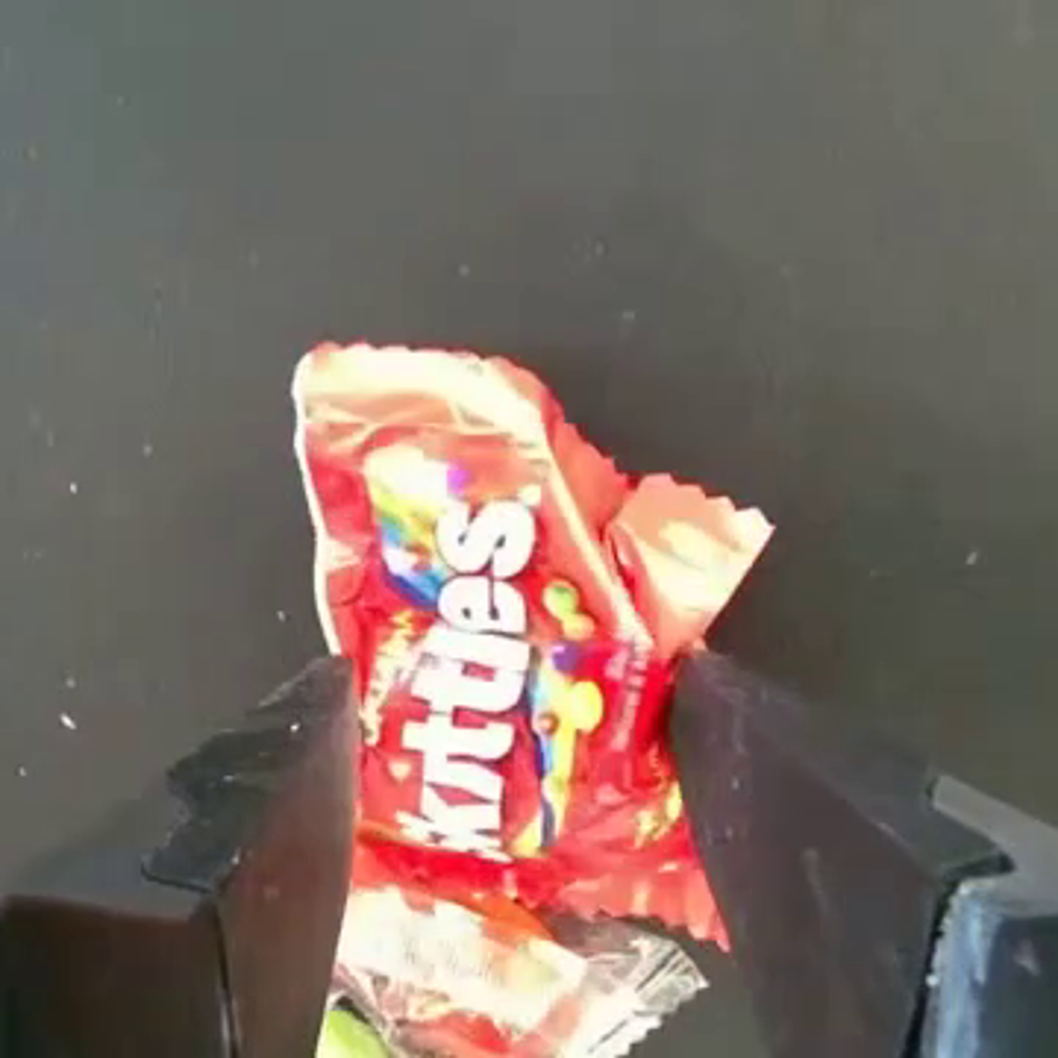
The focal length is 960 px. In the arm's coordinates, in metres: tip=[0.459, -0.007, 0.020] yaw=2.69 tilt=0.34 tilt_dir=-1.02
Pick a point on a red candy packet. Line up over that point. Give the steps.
Red candy packet: at (530, 574)
Where the gripper would land: (535, 690)
Offset right in the picture ≈ 0.000 m
Offset up in the picture ≈ 0.014 m
Picture right, in the arm's axes = (cos(yaw), sin(yaw)) = (cos(2.69), sin(2.69)) = (-0.900, 0.436)
Picture up, in the arm's axes = (-sin(yaw), cos(yaw)) = (-0.436, -0.900)
Move = offset right · picture right + offset up · picture up = 0.000 · (-0.900, 0.436) + 0.014 · (-0.436, -0.900) = (-0.006, -0.013) m
Target = tip + move = (0.459, -0.007) + (-0.006, -0.013) = (0.453, -0.020) m
Length of the move = √((-0.006)² + (-0.013)²) = 0.014 m
Lined up already (within 0.02 m)? 0.014 < 0.02, so yes
